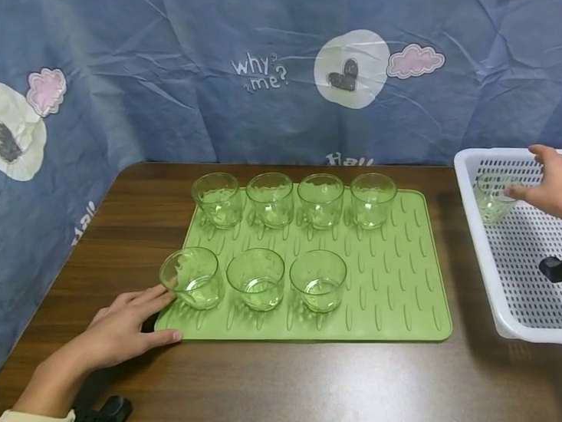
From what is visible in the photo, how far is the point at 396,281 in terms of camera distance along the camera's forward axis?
0.531 meters

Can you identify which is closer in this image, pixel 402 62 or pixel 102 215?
pixel 402 62

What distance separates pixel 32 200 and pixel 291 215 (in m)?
0.354

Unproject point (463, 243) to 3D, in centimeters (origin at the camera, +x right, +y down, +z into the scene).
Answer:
(29.3, 5.7, 56.0)

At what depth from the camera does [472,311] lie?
48.4cm

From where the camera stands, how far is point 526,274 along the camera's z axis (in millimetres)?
411

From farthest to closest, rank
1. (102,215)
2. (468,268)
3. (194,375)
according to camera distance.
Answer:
(102,215)
(468,268)
(194,375)

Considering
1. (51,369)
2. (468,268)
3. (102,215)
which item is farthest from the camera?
(102,215)

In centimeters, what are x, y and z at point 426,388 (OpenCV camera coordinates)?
(17.8, 24.3, 42.8)

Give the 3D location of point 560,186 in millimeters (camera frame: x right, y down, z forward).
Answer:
(329, -32, 394)

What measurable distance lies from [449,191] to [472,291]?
22.7cm

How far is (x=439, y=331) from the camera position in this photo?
470 mm

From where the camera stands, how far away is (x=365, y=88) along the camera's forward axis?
22.64 inches

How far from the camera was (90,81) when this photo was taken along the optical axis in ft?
2.150

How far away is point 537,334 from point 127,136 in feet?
2.425

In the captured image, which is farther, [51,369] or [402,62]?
[402,62]

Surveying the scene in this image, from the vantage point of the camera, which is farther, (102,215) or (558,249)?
(102,215)

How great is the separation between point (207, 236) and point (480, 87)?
522 mm

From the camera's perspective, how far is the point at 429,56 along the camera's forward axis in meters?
0.554

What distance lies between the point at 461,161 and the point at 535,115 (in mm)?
182

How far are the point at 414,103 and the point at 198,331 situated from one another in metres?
0.524

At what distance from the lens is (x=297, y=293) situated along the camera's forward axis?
0.528m

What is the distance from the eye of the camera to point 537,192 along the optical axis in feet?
1.371
